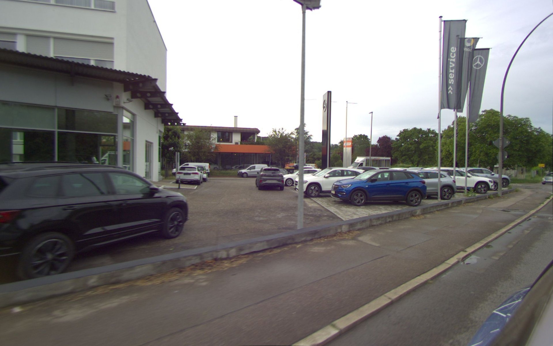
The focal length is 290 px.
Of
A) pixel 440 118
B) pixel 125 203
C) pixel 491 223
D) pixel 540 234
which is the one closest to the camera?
pixel 125 203

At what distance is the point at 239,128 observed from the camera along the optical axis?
46.5m

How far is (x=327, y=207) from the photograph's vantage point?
1209cm

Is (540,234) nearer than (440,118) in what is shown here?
Yes

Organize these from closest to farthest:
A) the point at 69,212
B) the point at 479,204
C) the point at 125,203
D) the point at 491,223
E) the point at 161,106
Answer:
1. the point at 69,212
2. the point at 125,203
3. the point at 491,223
4. the point at 479,204
5. the point at 161,106

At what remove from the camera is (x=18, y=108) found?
38.1ft

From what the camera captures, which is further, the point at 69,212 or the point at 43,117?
the point at 43,117

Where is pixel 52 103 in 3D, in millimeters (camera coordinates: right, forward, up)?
(-9219, 11984, 2678)

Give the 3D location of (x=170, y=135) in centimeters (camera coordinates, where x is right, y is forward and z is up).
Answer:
(-986, 2740, 313)

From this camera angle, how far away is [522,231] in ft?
23.8

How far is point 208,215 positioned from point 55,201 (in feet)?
17.4

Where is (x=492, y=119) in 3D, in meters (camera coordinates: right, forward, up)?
(30.85, 40.06, 6.75)

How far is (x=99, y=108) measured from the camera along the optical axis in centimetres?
1296

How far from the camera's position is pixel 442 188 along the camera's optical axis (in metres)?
15.0

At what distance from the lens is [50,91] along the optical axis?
39.1ft

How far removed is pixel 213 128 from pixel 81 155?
91.1ft

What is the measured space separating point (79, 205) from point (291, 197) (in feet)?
38.4

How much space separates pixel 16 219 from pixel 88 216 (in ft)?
2.88

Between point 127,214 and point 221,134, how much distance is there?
141ft

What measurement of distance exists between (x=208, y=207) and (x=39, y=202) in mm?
7115

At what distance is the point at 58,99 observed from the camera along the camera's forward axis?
12091 mm

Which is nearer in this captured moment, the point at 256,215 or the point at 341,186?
the point at 256,215

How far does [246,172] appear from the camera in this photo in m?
39.4
